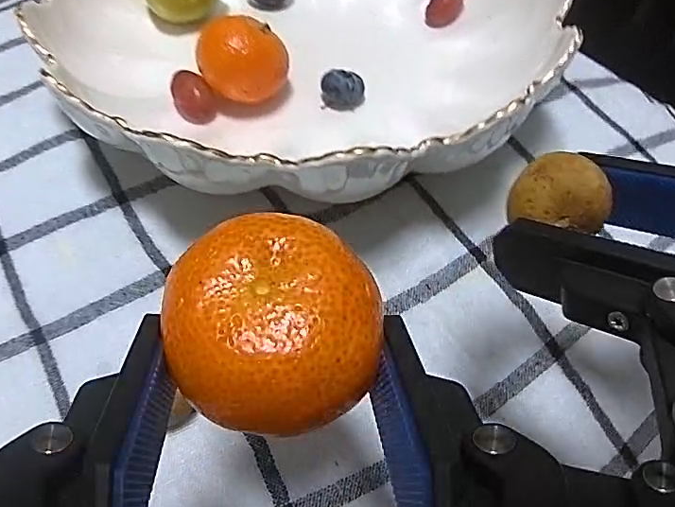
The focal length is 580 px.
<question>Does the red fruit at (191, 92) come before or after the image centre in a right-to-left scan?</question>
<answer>after</answer>
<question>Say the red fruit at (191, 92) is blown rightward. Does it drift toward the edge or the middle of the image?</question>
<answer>the middle</answer>
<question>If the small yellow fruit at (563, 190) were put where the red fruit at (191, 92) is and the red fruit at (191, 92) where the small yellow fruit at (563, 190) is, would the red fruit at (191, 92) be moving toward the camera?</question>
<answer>yes</answer>
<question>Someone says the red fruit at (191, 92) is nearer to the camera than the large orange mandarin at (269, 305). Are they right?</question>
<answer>no</answer>
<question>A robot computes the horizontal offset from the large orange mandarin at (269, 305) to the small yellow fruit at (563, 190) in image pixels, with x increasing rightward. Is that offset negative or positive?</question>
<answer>positive</answer>
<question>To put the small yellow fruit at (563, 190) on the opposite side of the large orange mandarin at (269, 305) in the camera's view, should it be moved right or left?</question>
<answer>left</answer>
